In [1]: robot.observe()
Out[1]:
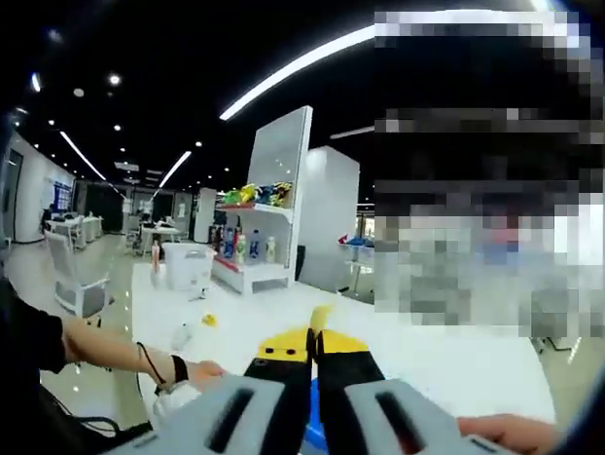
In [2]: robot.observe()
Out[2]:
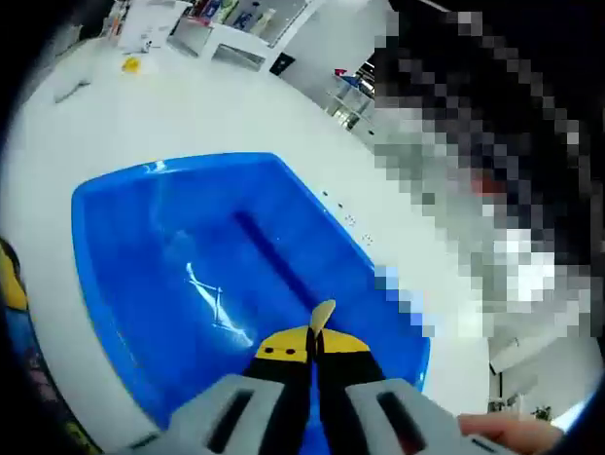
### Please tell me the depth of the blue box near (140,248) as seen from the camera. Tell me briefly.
Around 0.4 feet.

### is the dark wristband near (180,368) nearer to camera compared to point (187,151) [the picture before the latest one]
yes

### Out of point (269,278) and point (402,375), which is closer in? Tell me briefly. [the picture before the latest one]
Point (402,375) is the nearer one.

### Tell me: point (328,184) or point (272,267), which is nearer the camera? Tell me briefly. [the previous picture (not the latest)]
Point (272,267) is closer.

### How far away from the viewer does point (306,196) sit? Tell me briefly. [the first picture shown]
Roughly 10.9 feet from the viewpoint.

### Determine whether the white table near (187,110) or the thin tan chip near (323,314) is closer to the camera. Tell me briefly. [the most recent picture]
It looks like the thin tan chip is nearer.

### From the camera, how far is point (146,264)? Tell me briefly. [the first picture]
The camera is 4.5 feet from point (146,264).

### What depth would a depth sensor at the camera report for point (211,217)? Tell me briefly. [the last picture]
It's roughly 0.6 feet from the lens.

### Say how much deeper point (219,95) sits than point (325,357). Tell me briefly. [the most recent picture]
Estimated 1.0 feet.

